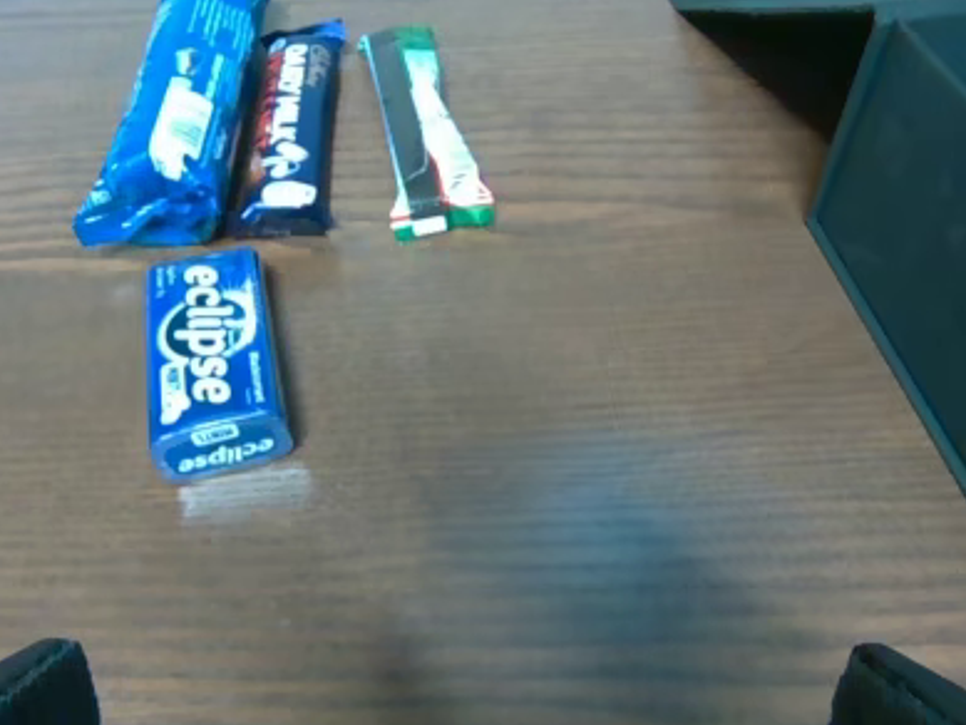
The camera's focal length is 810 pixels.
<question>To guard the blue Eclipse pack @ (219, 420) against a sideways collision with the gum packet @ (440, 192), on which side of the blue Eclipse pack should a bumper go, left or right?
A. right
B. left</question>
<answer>A. right</answer>
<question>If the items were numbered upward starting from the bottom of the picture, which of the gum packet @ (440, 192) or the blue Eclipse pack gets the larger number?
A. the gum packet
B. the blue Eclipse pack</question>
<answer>A. the gum packet</answer>
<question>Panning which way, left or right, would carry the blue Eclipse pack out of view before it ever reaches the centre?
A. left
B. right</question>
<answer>B. right</answer>
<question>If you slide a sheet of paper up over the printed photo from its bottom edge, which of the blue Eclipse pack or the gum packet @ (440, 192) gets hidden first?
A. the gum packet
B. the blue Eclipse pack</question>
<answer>B. the blue Eclipse pack</answer>
